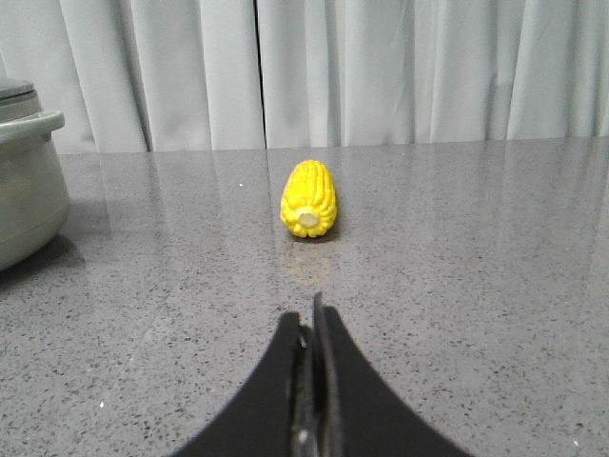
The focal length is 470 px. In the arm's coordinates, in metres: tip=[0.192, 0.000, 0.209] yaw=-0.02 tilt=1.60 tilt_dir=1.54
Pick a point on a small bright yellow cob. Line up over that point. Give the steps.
Small bright yellow cob: pixel (309, 209)
Where the gripper would land: below the picture
Gap right in the picture ≈ -0.003 m
Gap up in the picture ≈ 0.284 m
Picture right, in the arm's axes = (cos(yaw), sin(yaw)) = (cos(-0.02), sin(-0.02)) = (1.000, -0.020)
Picture up, in the arm's axes = (-sin(yaw), cos(yaw)) = (0.020, 1.000)
Move = gap right × picture right + gap up × picture up = -0.003 × (1.000, -0.020) + 0.284 × (0.020, 1.000) = (0.003, 0.284) m
Goal = tip + move = (0.192, 0.000) + (0.003, 0.284) = (0.195, 0.284) m
Length of the move = √(0.003² + 0.284²) = 0.284 m
Lined up before moving (within 0.02 m)? 0.284 ≥ 0.02, so no
